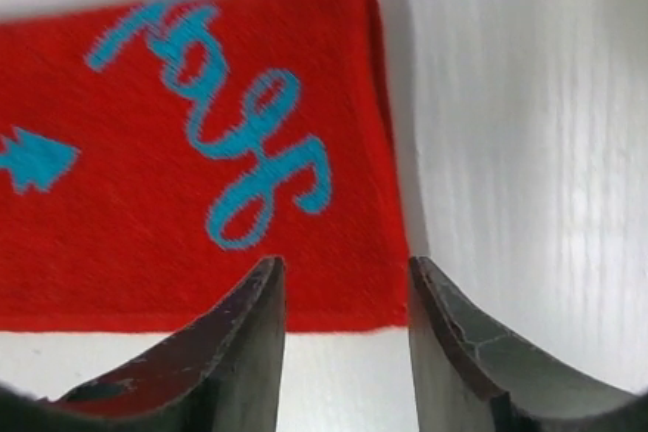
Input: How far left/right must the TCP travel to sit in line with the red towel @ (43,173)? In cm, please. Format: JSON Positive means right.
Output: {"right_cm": -11.5}
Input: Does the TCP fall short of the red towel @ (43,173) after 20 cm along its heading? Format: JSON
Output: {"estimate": false}
